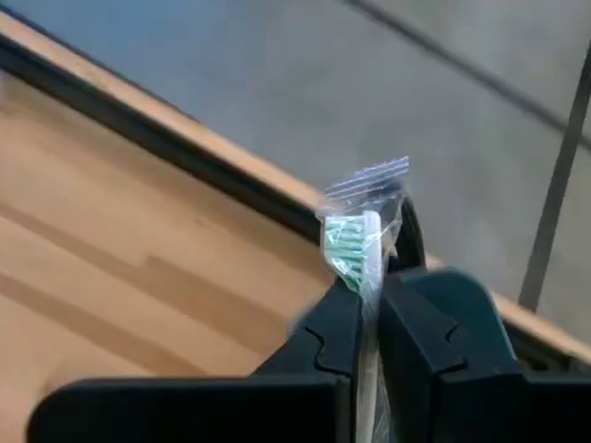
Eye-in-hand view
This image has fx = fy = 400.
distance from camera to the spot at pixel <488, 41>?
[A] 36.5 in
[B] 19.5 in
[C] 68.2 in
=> [C]
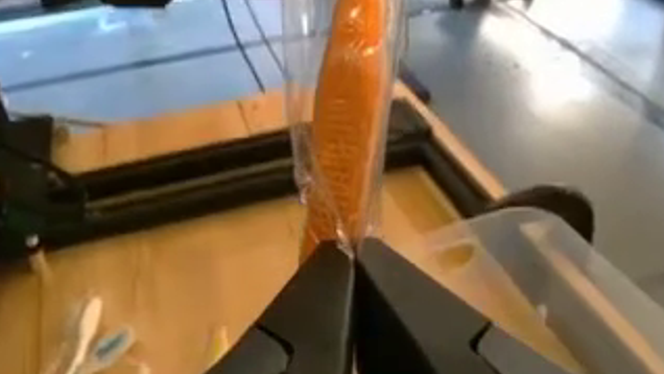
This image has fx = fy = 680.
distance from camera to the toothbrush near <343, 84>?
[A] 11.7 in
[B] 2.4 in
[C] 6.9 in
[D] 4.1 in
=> [D]
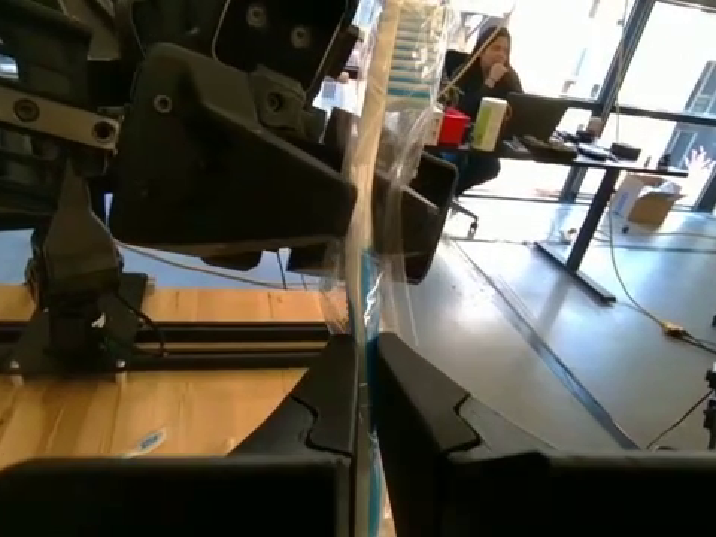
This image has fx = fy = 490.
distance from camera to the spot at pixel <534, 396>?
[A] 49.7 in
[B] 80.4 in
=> [B]
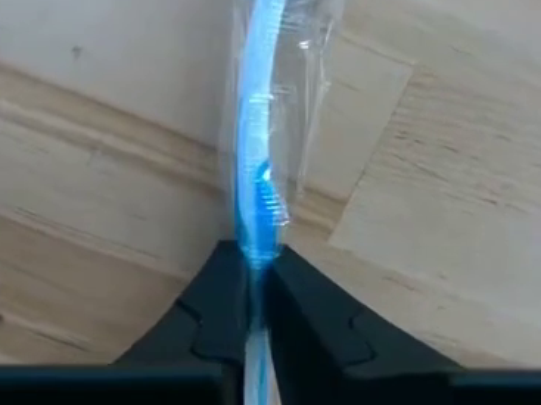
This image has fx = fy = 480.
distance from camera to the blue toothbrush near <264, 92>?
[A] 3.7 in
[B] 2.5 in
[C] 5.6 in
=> [A]
